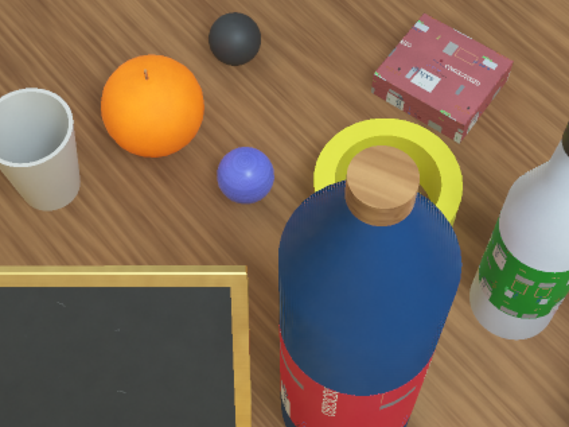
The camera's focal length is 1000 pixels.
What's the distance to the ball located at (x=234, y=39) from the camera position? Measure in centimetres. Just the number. 78
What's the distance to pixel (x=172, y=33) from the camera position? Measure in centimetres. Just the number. 84
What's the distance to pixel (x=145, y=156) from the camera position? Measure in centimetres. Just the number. 76
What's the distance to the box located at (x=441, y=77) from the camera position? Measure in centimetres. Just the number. 78
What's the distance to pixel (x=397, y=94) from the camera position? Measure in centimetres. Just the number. 78
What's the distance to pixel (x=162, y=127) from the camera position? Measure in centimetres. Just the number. 73
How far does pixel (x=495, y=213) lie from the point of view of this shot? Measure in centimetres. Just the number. 76
